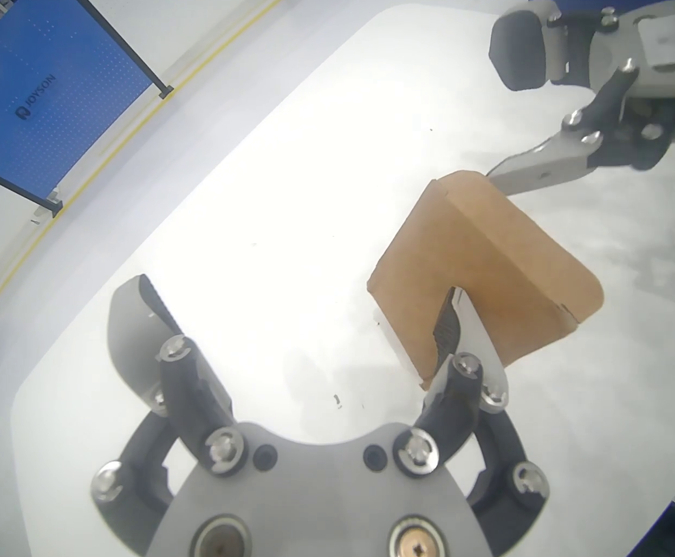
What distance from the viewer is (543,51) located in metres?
0.16

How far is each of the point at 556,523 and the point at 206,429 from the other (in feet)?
0.78

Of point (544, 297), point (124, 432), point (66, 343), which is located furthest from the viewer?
point (66, 343)

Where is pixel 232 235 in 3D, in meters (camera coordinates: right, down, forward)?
(-0.141, -0.057, 0.340)

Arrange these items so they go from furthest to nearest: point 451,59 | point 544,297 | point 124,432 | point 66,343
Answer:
point 66,343 > point 451,59 > point 124,432 > point 544,297

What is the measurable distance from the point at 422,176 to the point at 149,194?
2045 mm

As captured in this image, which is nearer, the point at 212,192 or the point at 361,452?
the point at 361,452

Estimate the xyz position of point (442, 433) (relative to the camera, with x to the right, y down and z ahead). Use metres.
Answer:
(0.027, 0.040, 0.067)

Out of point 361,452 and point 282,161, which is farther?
point 282,161

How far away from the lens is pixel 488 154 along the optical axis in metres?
0.27

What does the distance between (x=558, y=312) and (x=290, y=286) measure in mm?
233

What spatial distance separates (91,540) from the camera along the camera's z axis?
240mm

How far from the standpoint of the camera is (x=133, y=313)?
0.08 meters

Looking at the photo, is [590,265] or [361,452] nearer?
[361,452]

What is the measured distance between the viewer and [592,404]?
0.18 meters

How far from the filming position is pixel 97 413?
0.990ft

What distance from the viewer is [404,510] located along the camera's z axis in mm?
50

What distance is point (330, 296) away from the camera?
0.27 m

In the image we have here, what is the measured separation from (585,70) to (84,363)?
619 mm

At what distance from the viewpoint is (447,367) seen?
0.08 meters

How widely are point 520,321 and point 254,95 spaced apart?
2130 millimetres

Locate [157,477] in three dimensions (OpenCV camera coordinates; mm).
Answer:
(-52, 57, 68)

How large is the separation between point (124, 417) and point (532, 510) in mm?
398
